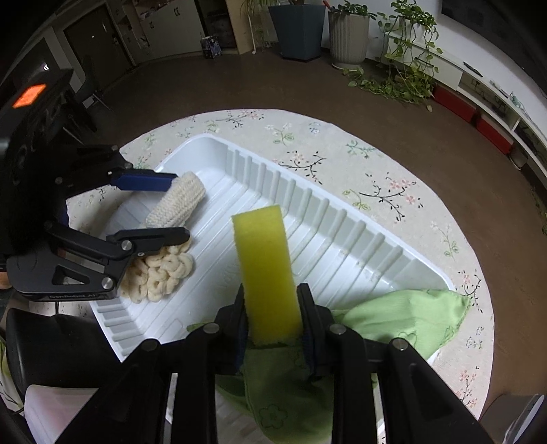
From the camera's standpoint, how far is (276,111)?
228 mm

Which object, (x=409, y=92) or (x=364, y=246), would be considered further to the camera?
(x=409, y=92)

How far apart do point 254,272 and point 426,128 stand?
127.3 cm

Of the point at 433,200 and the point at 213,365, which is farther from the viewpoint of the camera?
the point at 433,200

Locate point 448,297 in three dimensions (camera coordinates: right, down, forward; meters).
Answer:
(0.112, 0.039, 0.096)

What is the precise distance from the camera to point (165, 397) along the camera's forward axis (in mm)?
51

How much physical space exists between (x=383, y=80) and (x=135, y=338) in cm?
167.9

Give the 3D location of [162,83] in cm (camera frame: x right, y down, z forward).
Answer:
(-116.7, -160.0, 151.3)

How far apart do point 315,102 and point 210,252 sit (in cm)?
113.0

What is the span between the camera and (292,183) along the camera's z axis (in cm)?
15.2

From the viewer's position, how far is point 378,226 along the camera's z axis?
0.127 m

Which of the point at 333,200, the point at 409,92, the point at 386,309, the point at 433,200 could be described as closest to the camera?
the point at 386,309

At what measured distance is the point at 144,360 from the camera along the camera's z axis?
55mm

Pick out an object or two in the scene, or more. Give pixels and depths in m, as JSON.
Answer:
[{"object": "green cloth", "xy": [403, 318], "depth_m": 0.091}, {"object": "white ribbed plastic tray", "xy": [342, 232], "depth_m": 0.146}, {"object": "yellow sponge", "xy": [265, 270], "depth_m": 0.094}, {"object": "beige woven pouch", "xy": [178, 202], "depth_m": 0.148}, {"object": "pale floral tablecloth", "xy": [376, 171], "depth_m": 0.178}]

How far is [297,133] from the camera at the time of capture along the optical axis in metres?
0.207

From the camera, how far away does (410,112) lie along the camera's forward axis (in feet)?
2.869

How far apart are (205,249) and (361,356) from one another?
0.142m

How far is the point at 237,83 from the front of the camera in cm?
118.2
